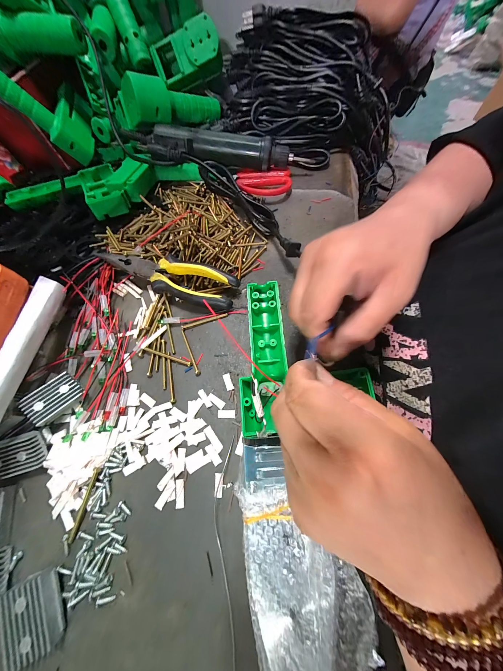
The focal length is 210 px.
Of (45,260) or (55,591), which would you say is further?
(45,260)

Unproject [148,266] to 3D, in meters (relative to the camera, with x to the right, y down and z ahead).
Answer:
(-0.127, -0.084, 0.260)

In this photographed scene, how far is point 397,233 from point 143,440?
26.5 cm

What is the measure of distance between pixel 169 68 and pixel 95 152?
0.20 metres

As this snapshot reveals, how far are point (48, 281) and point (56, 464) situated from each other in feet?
0.62

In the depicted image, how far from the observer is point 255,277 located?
26.8 centimetres

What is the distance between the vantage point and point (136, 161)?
0.33 m

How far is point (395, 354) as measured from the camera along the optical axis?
0.575ft

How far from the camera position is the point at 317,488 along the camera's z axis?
9.4cm

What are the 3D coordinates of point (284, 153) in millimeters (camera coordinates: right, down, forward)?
(52, -286, 333)

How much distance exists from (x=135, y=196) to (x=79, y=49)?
224 millimetres

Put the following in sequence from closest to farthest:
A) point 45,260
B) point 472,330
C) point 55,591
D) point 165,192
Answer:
point 472,330, point 55,591, point 45,260, point 165,192

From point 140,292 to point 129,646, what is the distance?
0.31m

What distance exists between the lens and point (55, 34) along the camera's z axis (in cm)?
29.3

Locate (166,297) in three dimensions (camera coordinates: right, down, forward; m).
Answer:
(-0.108, -0.048, 0.267)

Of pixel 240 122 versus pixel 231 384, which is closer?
pixel 231 384

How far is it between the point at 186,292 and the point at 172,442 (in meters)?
0.16

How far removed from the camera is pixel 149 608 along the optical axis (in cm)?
16.1

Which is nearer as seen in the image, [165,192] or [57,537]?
[57,537]

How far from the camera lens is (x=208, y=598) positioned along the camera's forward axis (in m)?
0.16

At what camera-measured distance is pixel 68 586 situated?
16.7cm

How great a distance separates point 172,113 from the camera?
1.108 ft

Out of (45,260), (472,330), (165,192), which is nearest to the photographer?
(472,330)
